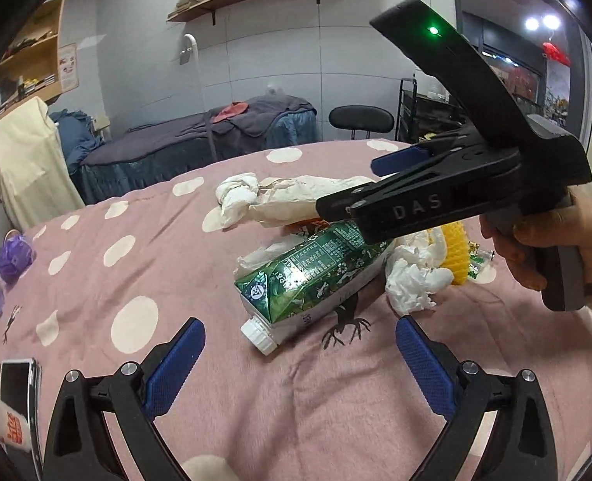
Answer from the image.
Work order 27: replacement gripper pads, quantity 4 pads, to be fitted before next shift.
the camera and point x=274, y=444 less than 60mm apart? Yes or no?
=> No
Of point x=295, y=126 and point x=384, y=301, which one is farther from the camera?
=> Point x=295, y=126
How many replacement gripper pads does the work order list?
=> The work order lists 4 pads.
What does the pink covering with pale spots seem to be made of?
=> Fabric
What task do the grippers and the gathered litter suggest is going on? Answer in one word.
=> Tidying
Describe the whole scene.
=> A hand holds a black gripper marked "DAS" over a pink, pale-spotted cover where a green and white carton lies among crumpled white tissues and other litter. The blue-padded jaws of another gripper reach in from the bottom of the view. Behind them is a room with pale walls, a bed with dark covers, a black chair and wooden shelves.
